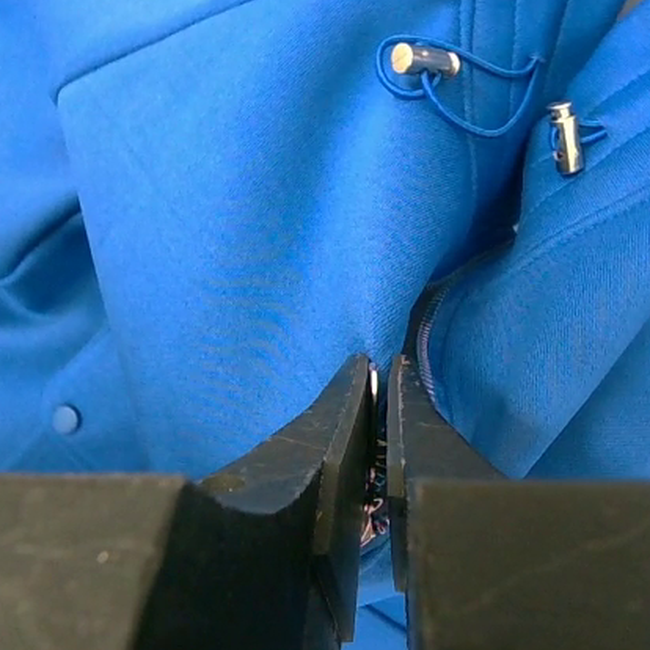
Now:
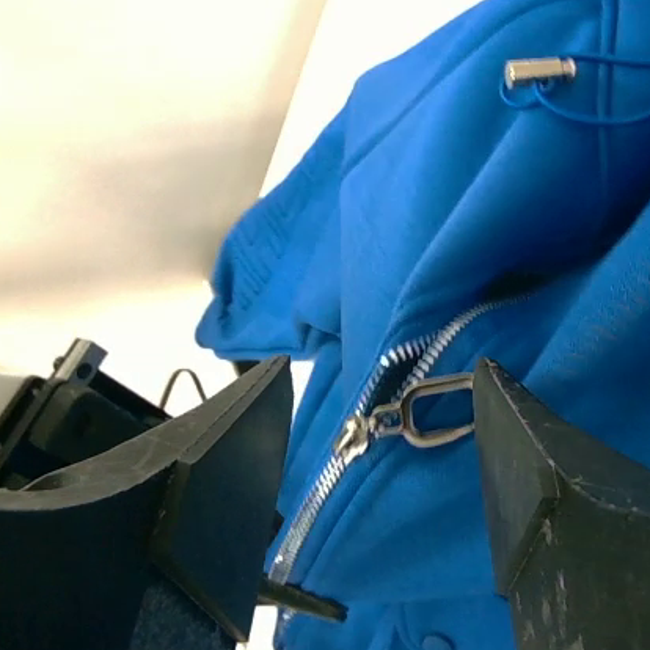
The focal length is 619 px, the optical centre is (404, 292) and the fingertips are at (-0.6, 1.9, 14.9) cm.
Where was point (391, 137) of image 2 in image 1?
[165, 49]
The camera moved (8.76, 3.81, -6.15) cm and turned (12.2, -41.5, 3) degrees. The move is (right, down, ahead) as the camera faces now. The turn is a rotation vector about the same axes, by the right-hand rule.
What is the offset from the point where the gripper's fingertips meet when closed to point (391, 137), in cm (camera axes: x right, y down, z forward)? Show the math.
Match in image 1: (165, 49)
Lens distortion: small
Without the rotation = (165, 49) rotated by (-12.2, 41.5, -3) degrees = (627, 198)
Disparity in x = 627 - 391 = 236 px
Pixels from centre = 627 - 404 = 223 px
Depth = (focal length * move right - pixels from centre * move ahead) / disparity = (619 * 8.76 - 223 * (-6.15)) / 236 = (5422.44 - (-1371.45)) / 236 = 6793.89 / 236 = 28.8 cm
Right of the camera = (x - centre x) * depth / focal length = (391 - 404) * 28.8 / 619 = -0.6 cm
Down from the camera = (y - centre y) * depth / focal length = (137 - 292) * 28.8 / 619 = -7.2 cm
From the fingertips = (right, down, depth) - fingertips = (-0.6, -7.2, 28.8) - (-0.6, 1.9, 14.9) = (0.0, -9.1, 13.9) cm
Between the fingers? no
